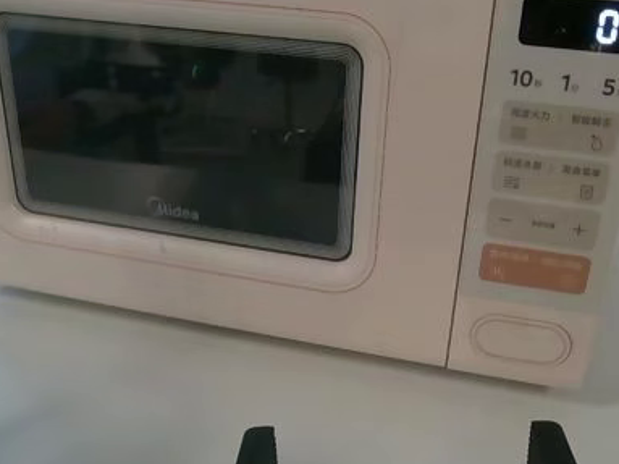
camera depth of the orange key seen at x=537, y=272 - 34.0 cm
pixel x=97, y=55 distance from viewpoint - 37.4 cm
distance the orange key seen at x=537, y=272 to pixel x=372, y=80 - 13.8 cm
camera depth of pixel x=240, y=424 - 35.1 cm
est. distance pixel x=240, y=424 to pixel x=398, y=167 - 16.4 cm
